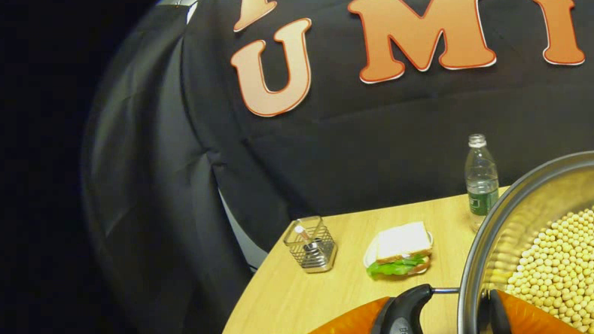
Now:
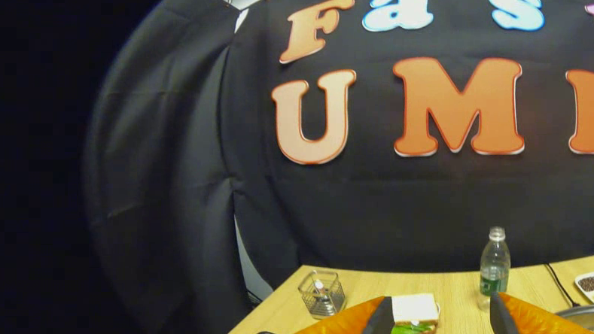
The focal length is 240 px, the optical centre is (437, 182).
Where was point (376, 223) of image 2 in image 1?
[354, 162]
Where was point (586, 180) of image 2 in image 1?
[574, 92]
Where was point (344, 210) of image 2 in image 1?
[320, 154]
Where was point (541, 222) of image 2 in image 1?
[533, 140]
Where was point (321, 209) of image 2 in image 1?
[298, 158]
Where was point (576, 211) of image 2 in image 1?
[570, 127]
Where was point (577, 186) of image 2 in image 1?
[566, 98]
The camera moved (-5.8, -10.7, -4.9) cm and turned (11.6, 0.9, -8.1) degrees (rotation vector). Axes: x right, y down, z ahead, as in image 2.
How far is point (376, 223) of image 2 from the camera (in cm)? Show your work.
Match in image 1: (354, 162)
Lens distortion: too large to triangulate
Depth by eye ≈ 69.3 cm
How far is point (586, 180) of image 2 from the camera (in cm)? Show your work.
Match in image 1: (574, 92)
Lens distortion: too large to triangulate
Depth by eye ≈ 64.8 cm
